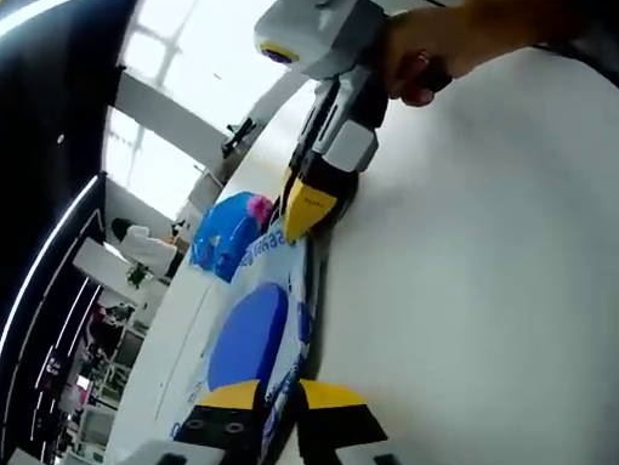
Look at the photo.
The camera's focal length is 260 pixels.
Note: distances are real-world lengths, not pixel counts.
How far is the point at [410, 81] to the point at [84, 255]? 554 centimeters
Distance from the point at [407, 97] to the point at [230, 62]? 246 centimeters
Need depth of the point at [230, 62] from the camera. 194 centimeters
